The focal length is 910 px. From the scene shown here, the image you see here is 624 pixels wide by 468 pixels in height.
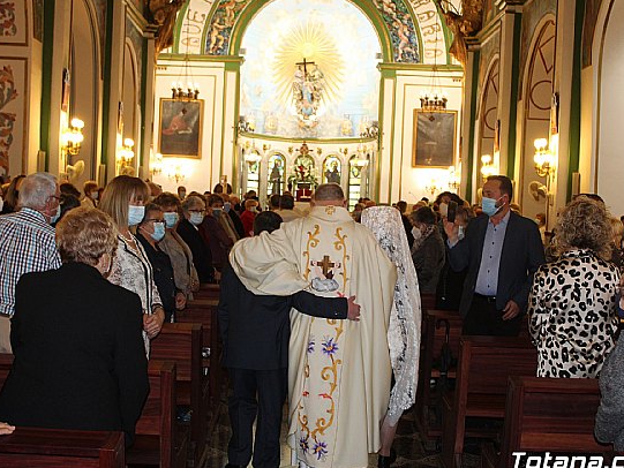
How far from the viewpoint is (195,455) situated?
6340 millimetres

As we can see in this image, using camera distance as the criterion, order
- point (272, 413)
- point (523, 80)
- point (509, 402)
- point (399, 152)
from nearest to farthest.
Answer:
point (509, 402) → point (272, 413) → point (523, 80) → point (399, 152)

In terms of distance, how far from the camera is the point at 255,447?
5887 mm

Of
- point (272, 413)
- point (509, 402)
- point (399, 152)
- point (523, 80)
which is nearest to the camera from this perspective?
point (509, 402)

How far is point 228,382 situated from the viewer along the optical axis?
9.65 m

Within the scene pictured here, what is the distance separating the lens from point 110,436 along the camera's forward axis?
10.7 feet

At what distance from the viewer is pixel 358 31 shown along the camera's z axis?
3391 centimetres

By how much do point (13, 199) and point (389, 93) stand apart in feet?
82.0

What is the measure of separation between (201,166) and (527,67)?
1457 cm

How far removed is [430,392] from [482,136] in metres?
16.0

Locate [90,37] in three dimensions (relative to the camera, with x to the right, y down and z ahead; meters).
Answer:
(-4.40, -3.91, 18.13)

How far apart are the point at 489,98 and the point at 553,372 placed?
18211 mm

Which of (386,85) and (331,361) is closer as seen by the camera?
(331,361)

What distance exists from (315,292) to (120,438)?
2.28 m

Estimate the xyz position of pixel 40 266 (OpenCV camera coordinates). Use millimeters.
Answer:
(-1452, 176, 4889)

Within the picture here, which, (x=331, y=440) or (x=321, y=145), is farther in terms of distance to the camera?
(x=321, y=145)

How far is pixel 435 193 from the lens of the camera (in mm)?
30544

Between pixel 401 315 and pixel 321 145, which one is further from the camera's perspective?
pixel 321 145

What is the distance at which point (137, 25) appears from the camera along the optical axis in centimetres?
2196

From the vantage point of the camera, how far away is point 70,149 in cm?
1591

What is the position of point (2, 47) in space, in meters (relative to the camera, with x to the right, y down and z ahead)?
(-4.81, -2.90, 14.20)

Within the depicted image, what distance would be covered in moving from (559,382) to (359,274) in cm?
136

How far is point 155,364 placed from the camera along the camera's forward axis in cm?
498
